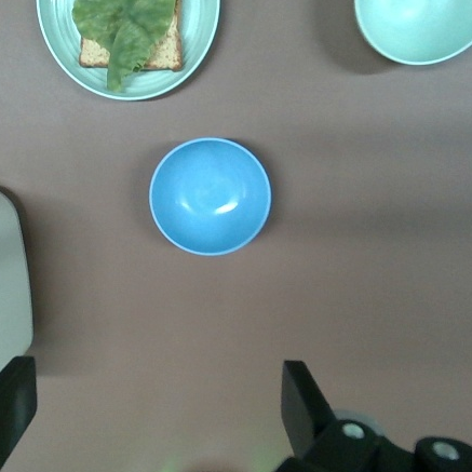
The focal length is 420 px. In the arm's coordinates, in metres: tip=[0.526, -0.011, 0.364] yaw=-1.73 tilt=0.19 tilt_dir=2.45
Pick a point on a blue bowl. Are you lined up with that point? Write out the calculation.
Blue bowl: at (210, 190)
Where the gripper would land: (206, 201)
Gap right in the picture ≈ 0.005 m
Gap up in the picture ≈ 0.014 m
Picture right, in the arm's axes = (cos(yaw), sin(yaw)) = (cos(-1.73), sin(-1.73)) = (-0.159, -0.987)
Picture up, in the arm's axes = (-sin(yaw), cos(yaw)) = (0.987, -0.159)
Move = gap right × picture right + gap up × picture up = 0.005 × (-0.159, -0.987) + 0.014 × (0.987, -0.159) = (0.013, -0.007) m
Target = tip + move = (0.526, -0.011) + (0.013, -0.007) = (0.539, -0.018) m
Length of the move = √(0.013² + (-0.007)²) = 0.015 m
Lined up (within 0.02 m)? 0.015 < 0.02, so yes
